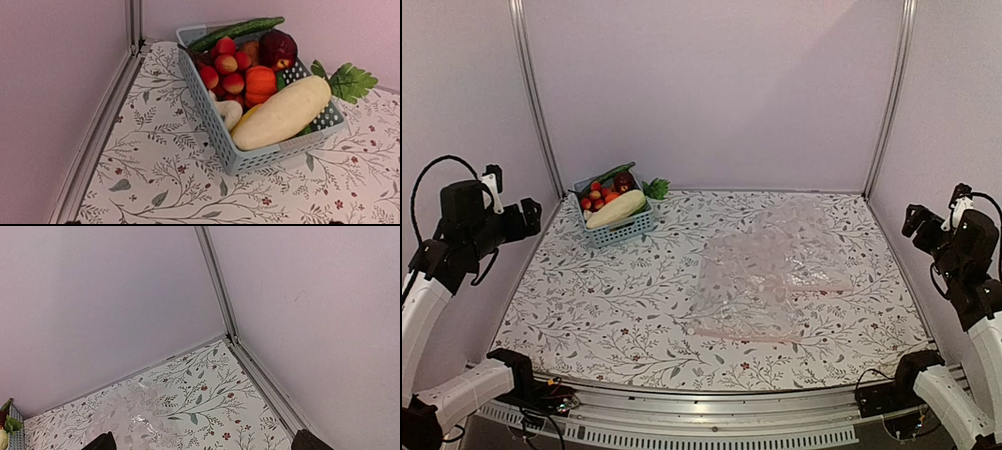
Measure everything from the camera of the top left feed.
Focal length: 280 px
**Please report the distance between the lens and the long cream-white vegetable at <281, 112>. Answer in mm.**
Estimated at 380 millimeters.

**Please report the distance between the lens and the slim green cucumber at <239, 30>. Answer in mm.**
Estimated at 540 millimeters.

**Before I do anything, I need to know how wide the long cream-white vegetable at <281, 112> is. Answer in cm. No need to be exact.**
My estimate is 6 centimeters.

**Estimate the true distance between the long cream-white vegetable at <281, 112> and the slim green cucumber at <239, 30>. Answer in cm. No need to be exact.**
About 22 centimeters apart.

